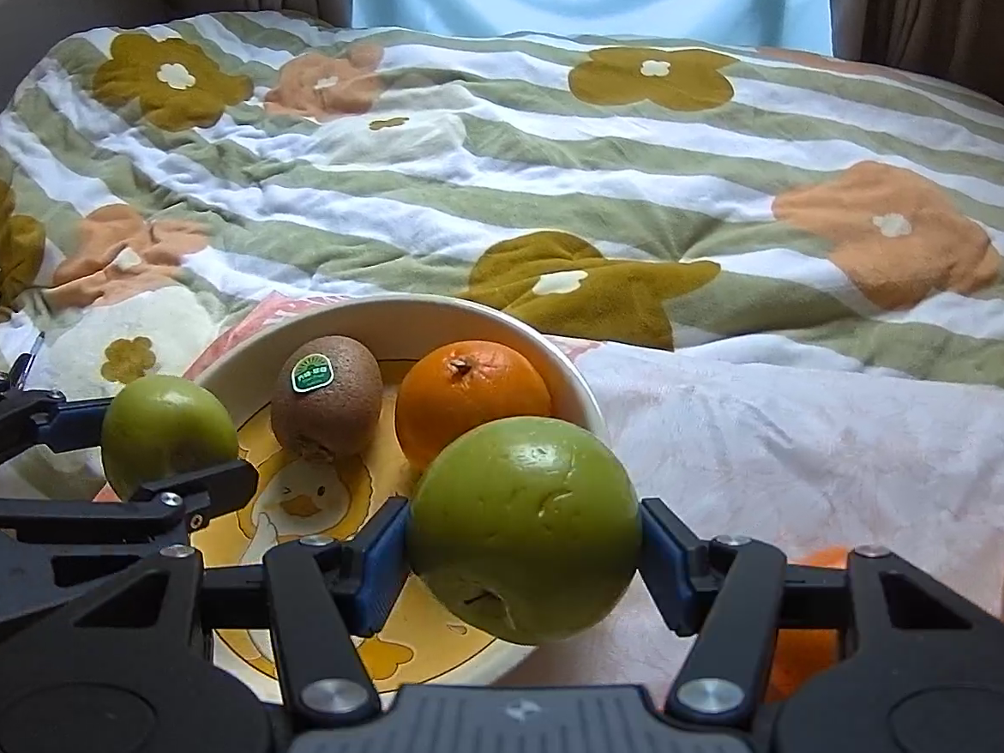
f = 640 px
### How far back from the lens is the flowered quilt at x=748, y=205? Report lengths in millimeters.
712 millimeters from the camera.

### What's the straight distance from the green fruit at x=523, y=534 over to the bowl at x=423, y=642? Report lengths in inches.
About 4.9 inches apart.

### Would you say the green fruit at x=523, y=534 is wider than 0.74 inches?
yes

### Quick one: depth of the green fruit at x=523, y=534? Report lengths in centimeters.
Roughly 11.3 centimeters.

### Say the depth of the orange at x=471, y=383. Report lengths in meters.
The camera is 0.234 meters from the orange at x=471, y=383.

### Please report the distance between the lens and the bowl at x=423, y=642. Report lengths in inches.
8.3 inches, roughly.

